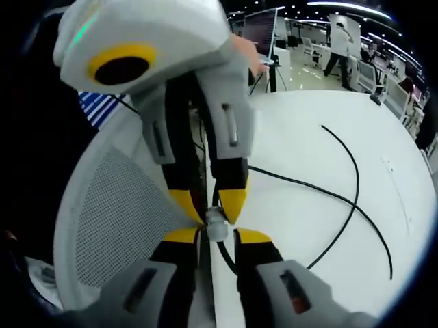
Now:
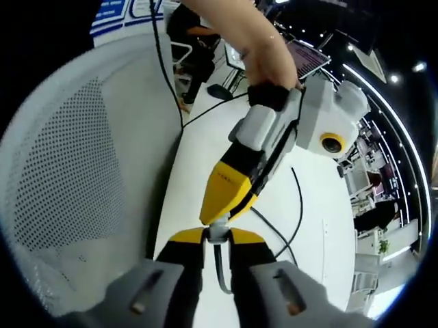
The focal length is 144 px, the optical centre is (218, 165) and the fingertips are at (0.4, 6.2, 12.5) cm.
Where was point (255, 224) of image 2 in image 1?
[310, 198]
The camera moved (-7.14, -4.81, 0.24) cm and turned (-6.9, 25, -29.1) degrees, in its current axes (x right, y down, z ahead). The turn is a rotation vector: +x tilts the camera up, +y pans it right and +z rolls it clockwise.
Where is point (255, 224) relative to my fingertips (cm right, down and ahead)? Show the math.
Match in image 1: (310, 198)
Lens distortion: too large to triangulate
Depth ≈ 30.5 cm
Right of the camera ≈ 8.5 cm
Down from the camera ≈ 13.6 cm
From the fingertips = (right, down, depth) - fingertips = (8.5, 13.6, 30.5) - (0.4, 6.2, 12.5) = (8.1, 7.4, 18.0) cm
Between the fingers? no
